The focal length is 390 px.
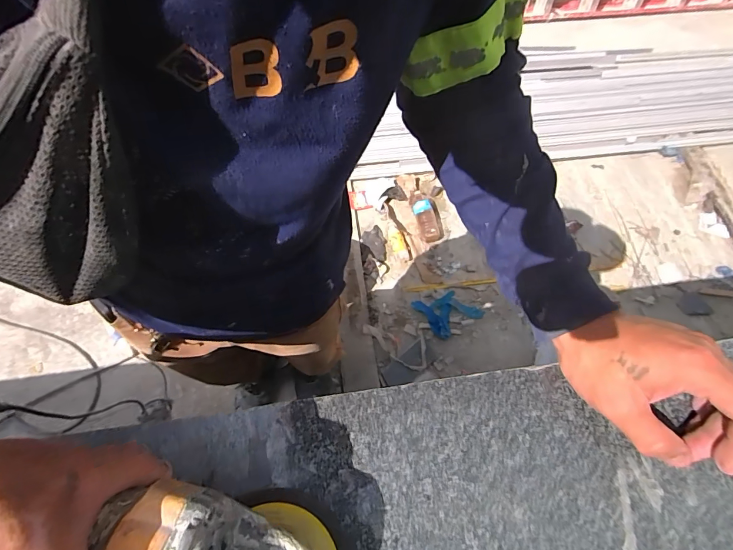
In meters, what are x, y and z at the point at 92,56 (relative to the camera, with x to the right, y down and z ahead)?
(-0.107, -0.085, 0.152)

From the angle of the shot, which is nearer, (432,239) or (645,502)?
(645,502)

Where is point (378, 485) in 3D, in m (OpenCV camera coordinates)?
(0.008, 0.140, 0.258)

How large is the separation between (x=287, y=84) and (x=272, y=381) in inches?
42.39

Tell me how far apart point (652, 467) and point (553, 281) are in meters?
0.139

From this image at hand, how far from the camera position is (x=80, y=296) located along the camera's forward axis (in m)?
0.236

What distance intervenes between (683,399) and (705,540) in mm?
87

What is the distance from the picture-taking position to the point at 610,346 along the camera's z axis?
0.844 feet

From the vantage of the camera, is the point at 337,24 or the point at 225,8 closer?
the point at 225,8

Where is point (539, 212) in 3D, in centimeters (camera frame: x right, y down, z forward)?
(13.5, -4.9, 30.6)

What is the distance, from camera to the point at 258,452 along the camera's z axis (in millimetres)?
264

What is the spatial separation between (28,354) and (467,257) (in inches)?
67.97

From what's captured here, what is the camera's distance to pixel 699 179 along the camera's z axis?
1.729 m

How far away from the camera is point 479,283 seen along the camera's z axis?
1.592 metres

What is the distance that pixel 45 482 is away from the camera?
0.493 feet

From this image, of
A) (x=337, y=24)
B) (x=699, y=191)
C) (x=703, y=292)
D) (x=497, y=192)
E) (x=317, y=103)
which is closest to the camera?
(x=337, y=24)

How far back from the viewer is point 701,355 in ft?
0.748

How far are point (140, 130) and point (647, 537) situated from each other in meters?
0.384

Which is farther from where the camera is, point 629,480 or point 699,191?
point 699,191

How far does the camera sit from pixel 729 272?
1.507m

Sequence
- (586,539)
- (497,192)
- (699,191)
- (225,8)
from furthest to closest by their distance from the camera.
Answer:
(699,191), (497,192), (586,539), (225,8)

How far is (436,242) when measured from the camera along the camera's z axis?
1.662m

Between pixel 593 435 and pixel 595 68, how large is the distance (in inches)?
95.09
